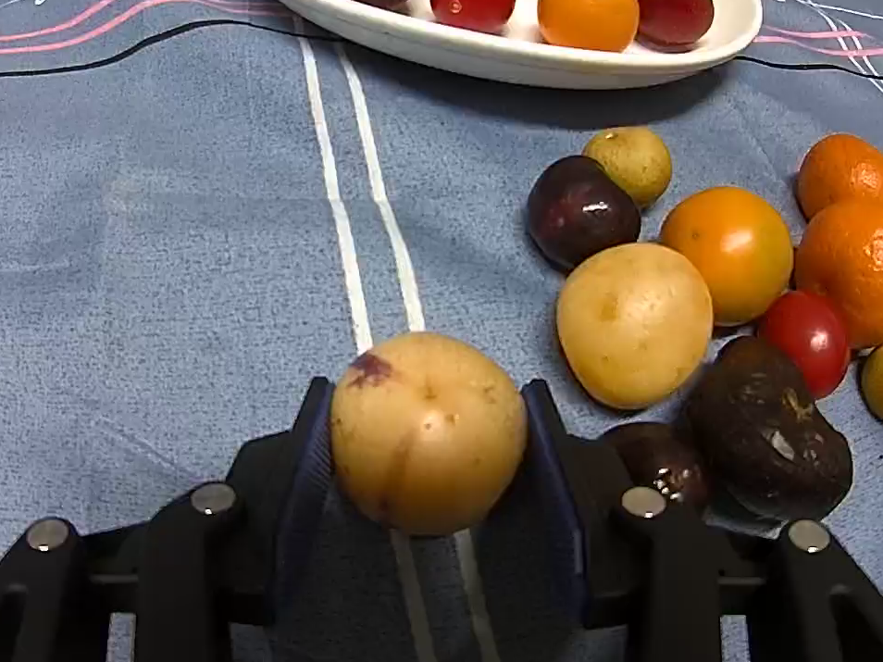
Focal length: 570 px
In a mirror-image copy of this picture, where would the yellow-green fruit at [634, 156] be relative to the round tan fruit at [428, 423]: left or right? left
If a robot misplaced the round tan fruit at [428, 423] onto the yellow-green fruit at [634, 156]'s location, which direction in the image fixes it, left or right? left
If your eyes travel up the frame, which of the round tan fruit at [428, 423] or the yellow-green fruit at [634, 156] is the final one they meet? the yellow-green fruit
If the round tan fruit at [428, 423] and the yellow-green fruit at [634, 156] were towed in a line straight toward the camera, would the round tan fruit at [428, 423] be in front? yes
